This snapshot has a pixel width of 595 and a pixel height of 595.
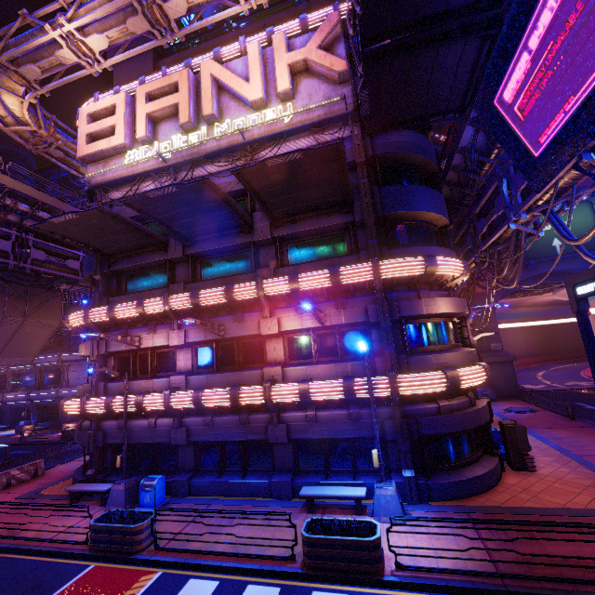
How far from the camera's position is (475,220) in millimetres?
17234

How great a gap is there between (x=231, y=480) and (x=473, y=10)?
19.2 m

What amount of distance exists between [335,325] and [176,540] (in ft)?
31.1

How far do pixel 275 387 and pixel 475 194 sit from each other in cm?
1612

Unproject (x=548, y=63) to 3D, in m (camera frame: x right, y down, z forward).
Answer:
(6.83, -6.37, 8.11)

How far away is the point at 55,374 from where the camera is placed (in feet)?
132

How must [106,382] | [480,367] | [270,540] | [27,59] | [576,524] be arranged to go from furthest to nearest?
[27,59] > [106,382] > [480,367] > [270,540] > [576,524]

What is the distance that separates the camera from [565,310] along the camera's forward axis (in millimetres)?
62281

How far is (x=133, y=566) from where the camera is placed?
9.42 metres

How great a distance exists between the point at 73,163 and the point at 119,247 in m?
15.8

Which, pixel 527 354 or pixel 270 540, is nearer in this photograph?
pixel 270 540

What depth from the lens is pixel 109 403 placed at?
14602 millimetres

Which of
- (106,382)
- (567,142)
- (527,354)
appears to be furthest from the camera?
(527,354)

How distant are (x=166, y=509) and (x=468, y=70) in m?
18.8

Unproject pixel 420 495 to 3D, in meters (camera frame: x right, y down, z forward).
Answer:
(4.63, 7.45, 11.17)

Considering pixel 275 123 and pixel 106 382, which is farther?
pixel 106 382

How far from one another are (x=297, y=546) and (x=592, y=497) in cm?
1044

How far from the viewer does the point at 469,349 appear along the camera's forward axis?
531 inches

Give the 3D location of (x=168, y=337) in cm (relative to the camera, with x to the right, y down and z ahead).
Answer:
(-666, 209, 1540)

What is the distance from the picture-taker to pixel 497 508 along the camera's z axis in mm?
10328

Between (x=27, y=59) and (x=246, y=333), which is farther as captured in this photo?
(x=27, y=59)

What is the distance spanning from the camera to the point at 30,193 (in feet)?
67.9

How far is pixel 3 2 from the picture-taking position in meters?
49.5
